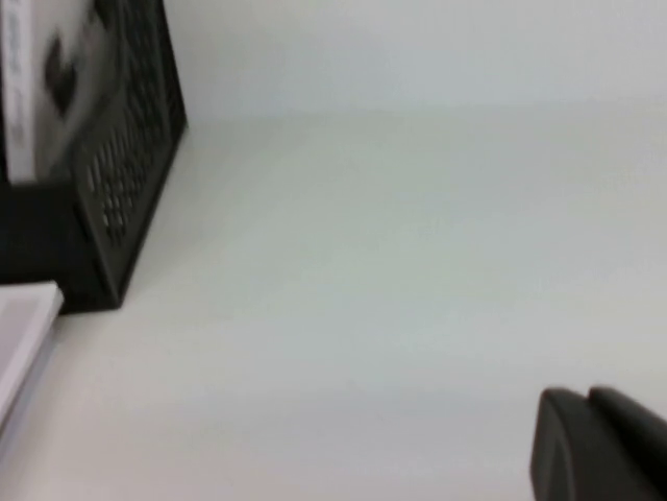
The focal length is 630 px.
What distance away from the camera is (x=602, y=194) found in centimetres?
47.0

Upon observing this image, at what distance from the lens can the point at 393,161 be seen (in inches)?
20.46

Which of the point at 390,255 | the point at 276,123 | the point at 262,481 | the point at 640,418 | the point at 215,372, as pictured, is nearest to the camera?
the point at 640,418

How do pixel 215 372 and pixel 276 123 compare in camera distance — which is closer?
pixel 215 372

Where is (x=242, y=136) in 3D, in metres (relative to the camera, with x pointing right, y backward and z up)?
(-0.080, -0.566, 0.114)

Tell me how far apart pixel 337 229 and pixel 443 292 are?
9.6 centimetres

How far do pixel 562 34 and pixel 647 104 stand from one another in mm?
106

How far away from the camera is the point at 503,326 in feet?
1.19

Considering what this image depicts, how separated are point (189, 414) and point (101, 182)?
0.15 metres

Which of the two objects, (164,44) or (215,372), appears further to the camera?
(164,44)

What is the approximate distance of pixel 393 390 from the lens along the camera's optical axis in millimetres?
329

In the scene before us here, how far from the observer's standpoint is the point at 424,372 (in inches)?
13.31

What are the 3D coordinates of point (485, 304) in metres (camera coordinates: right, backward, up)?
(0.092, -0.379, -0.024)

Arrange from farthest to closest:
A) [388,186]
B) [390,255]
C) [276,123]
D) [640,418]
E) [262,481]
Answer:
[276,123]
[388,186]
[390,255]
[262,481]
[640,418]

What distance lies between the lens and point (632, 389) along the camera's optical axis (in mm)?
327

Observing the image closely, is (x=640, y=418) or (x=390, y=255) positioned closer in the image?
(x=640, y=418)

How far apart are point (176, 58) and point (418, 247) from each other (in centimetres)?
29.1

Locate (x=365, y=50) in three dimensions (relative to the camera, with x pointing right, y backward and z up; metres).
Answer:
(0.030, -0.563, 0.189)

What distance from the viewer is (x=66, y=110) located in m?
0.40

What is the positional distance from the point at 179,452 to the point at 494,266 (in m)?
0.22

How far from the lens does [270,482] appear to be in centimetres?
28.9

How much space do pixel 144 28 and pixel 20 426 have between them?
298 millimetres

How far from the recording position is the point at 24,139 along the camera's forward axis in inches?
14.05
